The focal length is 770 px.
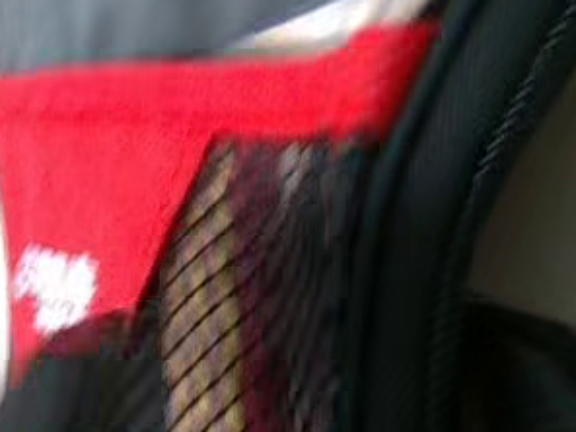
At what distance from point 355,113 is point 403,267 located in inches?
0.69

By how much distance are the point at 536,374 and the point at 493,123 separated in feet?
0.081

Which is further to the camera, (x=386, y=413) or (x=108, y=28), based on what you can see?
(x=108, y=28)

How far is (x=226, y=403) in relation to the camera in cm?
10.0

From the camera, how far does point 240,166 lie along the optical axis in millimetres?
108

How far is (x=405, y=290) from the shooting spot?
8.2 centimetres

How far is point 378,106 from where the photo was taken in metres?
0.083

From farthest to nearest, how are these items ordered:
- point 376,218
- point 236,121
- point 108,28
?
point 108,28
point 236,121
point 376,218

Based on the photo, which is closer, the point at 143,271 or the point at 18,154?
the point at 143,271

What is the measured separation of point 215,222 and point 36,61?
8.9cm

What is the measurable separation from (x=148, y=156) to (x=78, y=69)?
0.037 meters

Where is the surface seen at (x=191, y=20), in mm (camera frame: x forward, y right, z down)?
(132, -16, -33)

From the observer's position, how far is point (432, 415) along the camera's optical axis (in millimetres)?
84

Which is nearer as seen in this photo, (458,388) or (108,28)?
(458,388)

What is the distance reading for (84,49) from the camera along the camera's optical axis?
158 mm

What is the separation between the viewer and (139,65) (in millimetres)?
141

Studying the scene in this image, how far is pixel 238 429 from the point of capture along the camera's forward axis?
0.323 feet

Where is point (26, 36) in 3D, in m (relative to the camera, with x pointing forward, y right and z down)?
(0.181, -0.062, -0.043)

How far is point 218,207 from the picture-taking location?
11.1 cm

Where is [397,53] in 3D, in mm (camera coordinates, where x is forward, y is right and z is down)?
(83, 11, -17)

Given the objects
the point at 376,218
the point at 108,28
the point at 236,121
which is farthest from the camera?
the point at 108,28

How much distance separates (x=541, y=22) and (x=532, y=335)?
1.21 inches

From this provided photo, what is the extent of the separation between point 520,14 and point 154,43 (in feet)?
0.258
